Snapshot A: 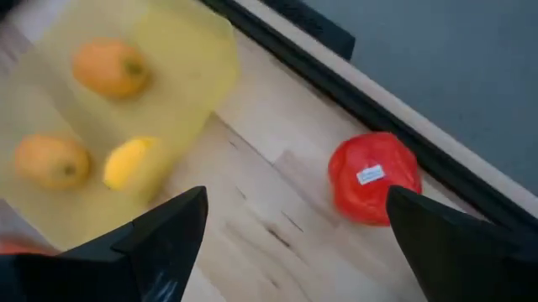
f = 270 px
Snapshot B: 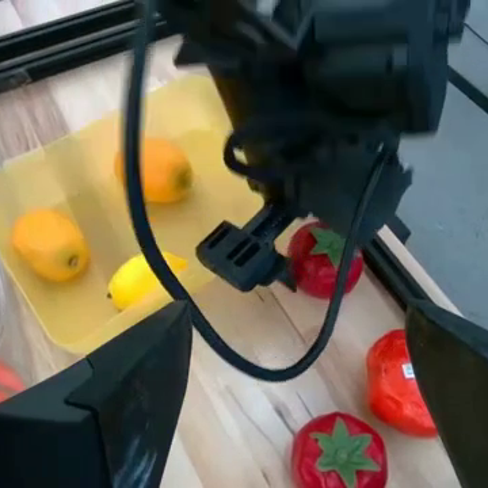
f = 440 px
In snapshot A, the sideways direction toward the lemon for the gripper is left.
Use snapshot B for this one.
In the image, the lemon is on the left.
